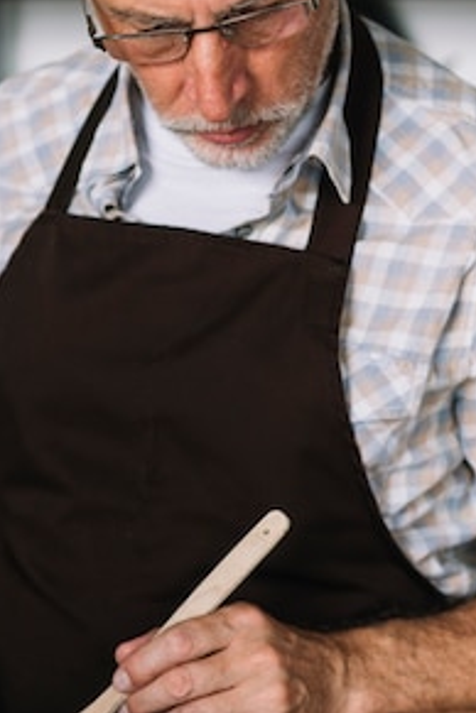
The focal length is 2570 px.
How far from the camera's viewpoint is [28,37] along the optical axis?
3913mm

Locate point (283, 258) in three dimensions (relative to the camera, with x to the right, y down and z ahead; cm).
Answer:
(4, -8, 202)

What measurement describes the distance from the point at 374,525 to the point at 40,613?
0.30m

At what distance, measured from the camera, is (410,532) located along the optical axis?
2059 mm

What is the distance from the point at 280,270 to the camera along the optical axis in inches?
79.6

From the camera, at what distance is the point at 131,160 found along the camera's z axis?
6.93 feet

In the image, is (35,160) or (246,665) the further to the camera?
(35,160)

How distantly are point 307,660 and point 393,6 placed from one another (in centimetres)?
192

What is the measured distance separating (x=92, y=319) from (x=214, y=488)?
18cm

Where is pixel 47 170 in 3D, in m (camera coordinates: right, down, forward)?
(-0.16, -0.16, 2.19)

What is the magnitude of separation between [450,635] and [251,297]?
1.02 ft

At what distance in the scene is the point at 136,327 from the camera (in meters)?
2.08

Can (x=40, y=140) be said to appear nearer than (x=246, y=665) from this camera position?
No

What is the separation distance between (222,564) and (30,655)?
0.35 meters

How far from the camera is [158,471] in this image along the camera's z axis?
2.06 m

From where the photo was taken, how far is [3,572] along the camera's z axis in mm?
2177

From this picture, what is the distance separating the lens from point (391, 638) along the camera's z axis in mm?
1916

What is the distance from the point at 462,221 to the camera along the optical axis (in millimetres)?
1992

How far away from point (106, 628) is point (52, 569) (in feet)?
0.23

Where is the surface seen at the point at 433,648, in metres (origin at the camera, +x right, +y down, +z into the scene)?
(0.14, 0.22, 1.92)
